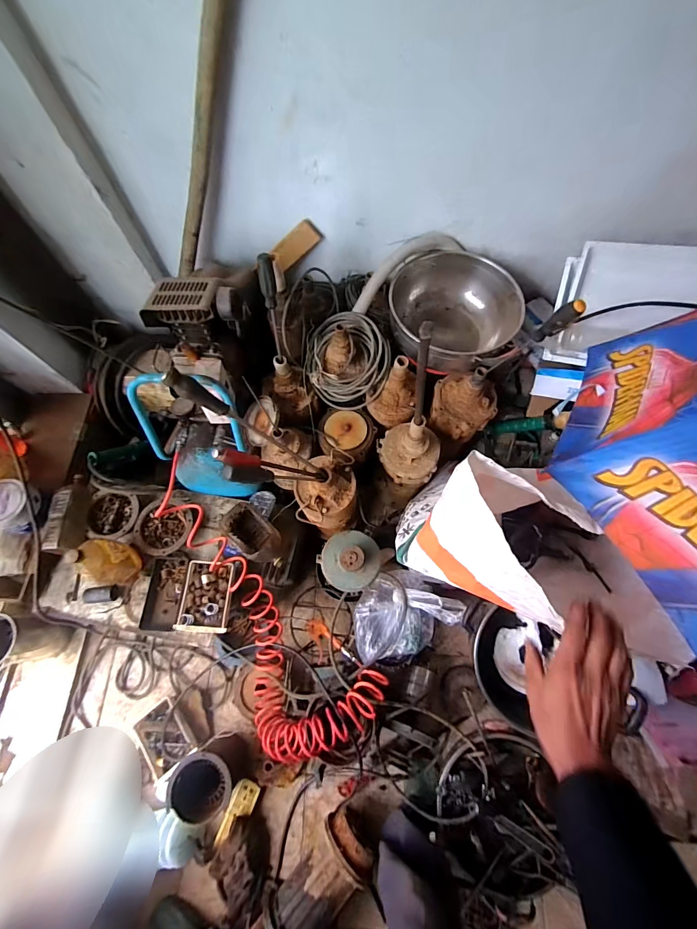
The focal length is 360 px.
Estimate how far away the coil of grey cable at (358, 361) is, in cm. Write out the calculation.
Edge pixels: (348, 312), (348, 407)
Real size ≈ 25.7 cm
Size in pixels = 407 − 312 = 95 px
Depth = focal length × real size ÷ size in pixels = 360 × 25.7 ÷ 95 = 97.4 cm
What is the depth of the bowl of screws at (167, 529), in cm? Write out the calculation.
Edge pixels: (134, 528), (192, 528)
Real size ≈ 15.7 cm
Size in pixels = 192 − 134 = 58 px
Depth = focal length × real size ÷ size in pixels = 360 × 15.7 ÷ 58 = 97.4 cm
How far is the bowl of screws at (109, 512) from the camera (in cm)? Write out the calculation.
Edge pixels: (87, 514), (139, 514)
Real size ≈ 14.1 cm
Size in pixels = 139 − 87 = 52 px
Depth = focal length × real size ÷ size in pixels = 360 × 14.1 ÷ 52 = 97.6 cm
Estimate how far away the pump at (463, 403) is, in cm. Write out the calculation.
Edge pixels: (461, 374), (461, 444)
Real size ≈ 18.7 cm
Size in pixels = 444 − 374 = 70 px
Depth = focal length × real size ÷ size in pixels = 360 × 18.7 ÷ 70 = 96.2 cm
